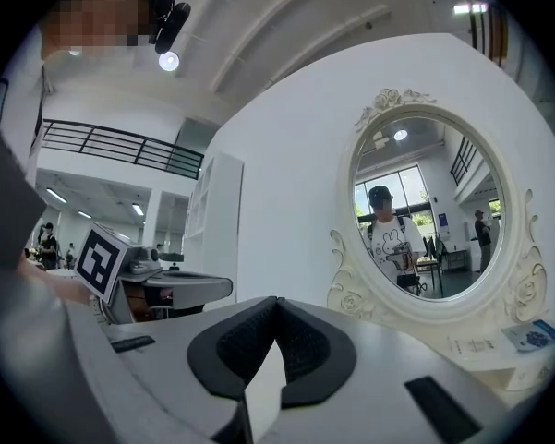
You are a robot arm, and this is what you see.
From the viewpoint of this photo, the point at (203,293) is 0.126 meters away.
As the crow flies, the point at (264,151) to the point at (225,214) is 0.520 meters.
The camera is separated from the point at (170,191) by 2.588 meters.
